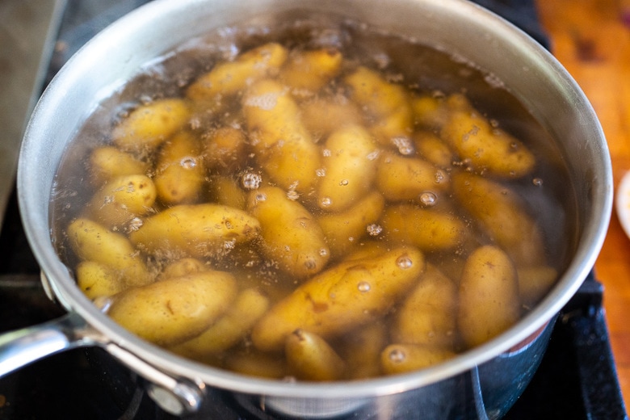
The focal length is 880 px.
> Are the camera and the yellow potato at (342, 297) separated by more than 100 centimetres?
No
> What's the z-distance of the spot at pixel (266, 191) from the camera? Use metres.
0.457 metres
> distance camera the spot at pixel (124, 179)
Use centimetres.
45.2 centimetres
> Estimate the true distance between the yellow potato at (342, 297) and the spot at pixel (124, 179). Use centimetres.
13.0 centimetres
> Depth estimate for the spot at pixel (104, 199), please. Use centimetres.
45.1 centimetres
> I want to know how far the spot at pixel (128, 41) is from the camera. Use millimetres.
490 millimetres
